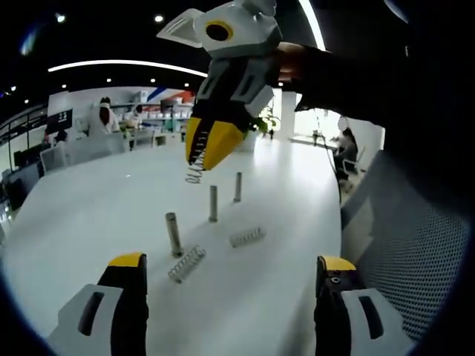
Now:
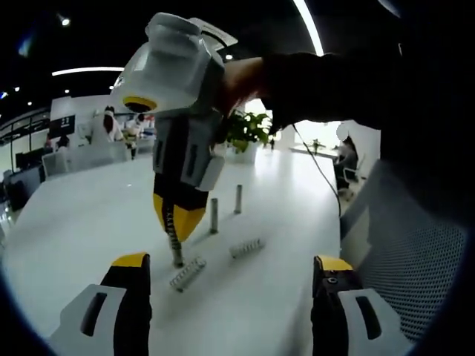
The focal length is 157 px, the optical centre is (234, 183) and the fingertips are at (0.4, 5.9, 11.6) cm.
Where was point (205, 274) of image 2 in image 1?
[204, 264]
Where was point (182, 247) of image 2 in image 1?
[181, 237]
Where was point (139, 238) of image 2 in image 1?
[139, 230]
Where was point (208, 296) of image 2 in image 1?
[207, 287]
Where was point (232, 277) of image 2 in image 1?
[232, 267]
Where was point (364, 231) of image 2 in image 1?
[365, 222]
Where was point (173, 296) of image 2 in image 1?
[171, 287]
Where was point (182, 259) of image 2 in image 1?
[181, 248]
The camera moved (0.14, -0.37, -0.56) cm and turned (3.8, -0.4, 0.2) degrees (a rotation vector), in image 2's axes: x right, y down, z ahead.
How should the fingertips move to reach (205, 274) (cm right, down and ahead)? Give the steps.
In image 1: (204, 264)
Lens distortion: too large to triangulate
Depth by eye ≈ 16.2 cm
Right of the camera ≈ -3.5 cm
Down from the camera ≈ 10.9 cm
From the fingertips = (right, down, depth) - fingertips = (-3.5, 10.9, 16.2) - (0.4, 5.9, 11.6) = (-3.9, 5.0, 4.6) cm
Between the fingers? no
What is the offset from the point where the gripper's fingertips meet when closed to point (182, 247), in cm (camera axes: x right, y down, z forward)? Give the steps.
In image 1: (181, 237)
Lens distortion: small
Corrected for the turn = (181, 237) rotated by (-3.8, 0.4, -0.2) degrees = (181, 249)
Parallax in y = 249 - 247 = 2 px, too small to triangulate
Depth by eye ≈ 20.6 cm
Right of the camera ≈ -7.6 cm
Down from the camera ≈ 9.3 cm
From the fingertips = (right, down, depth) - fingertips = (-7.6, 9.3, 20.6) - (0.4, 5.9, 11.6) = (-8.0, 3.4, 9.0) cm
Between the fingers? no
